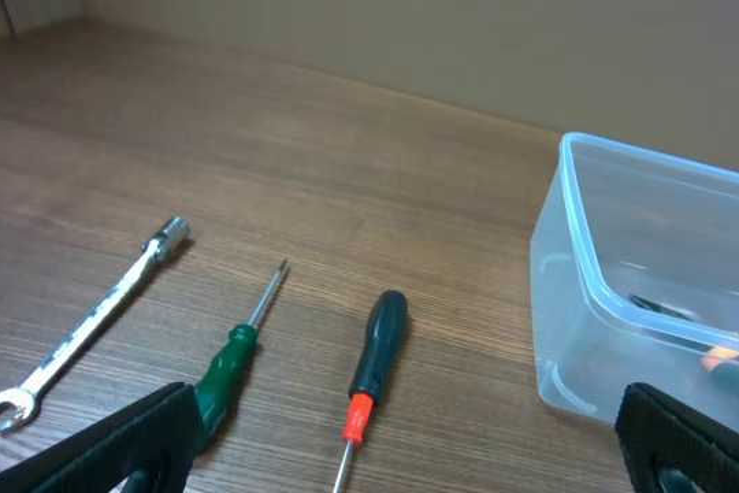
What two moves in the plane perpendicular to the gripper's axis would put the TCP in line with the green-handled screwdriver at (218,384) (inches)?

Go 3.8 in left and 3.4 in down.

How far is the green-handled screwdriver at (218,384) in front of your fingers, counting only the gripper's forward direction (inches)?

3.8 in forward.

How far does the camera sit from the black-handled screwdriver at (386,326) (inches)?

Around 10.4 in.

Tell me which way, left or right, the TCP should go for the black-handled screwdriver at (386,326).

Should be left.

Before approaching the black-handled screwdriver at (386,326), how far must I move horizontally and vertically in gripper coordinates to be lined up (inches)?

It's 0.6 in left and 3.4 in down.

